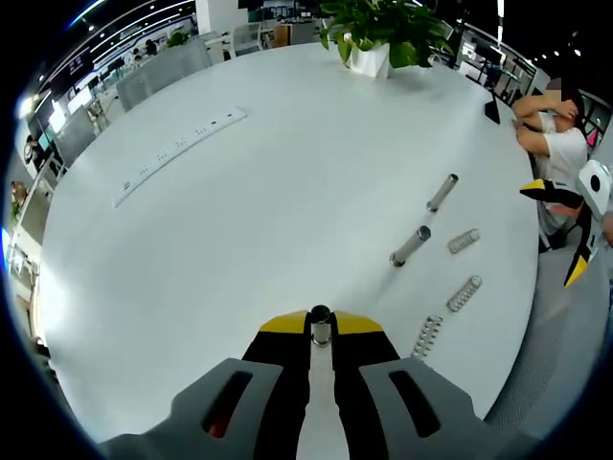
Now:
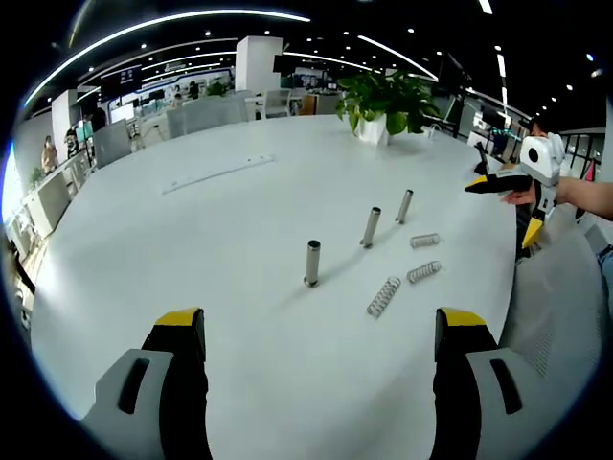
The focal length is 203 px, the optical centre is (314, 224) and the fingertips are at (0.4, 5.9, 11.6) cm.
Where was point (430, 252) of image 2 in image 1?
[469, 256]
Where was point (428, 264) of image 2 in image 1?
[468, 284]
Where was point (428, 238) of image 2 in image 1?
[467, 237]
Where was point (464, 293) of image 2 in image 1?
[504, 318]
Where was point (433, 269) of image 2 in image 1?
[473, 287]
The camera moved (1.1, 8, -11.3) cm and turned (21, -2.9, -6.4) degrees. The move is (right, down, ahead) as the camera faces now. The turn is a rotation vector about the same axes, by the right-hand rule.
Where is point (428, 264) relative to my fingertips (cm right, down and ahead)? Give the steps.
Match in image 1: (468, 284)
Lens distortion: too large to triangulate
Depth by eye ≈ 23.4 cm
Right of the camera ≈ 15.1 cm
Down from the camera ≈ 5.3 cm
Offset = (right, down, depth) - fingertips = (15.1, 5.3, 23.4) - (0.4, 5.9, 11.6) = (14.7, -0.6, 11.8) cm
Between the fingers? no
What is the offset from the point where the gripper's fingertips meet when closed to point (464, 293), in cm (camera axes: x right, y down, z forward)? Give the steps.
Match in image 1: (504, 318)
Lens distortion: too large to triangulate
Depth by eye ≈ 20.4 cm
Right of the camera ≈ 19.9 cm
Down from the camera ≈ 9.2 cm
Offset = (right, down, depth) - fingertips = (19.9, 9.2, 20.4) - (0.4, 5.9, 11.6) = (19.5, 3.3, 8.8) cm
Between the fingers? no
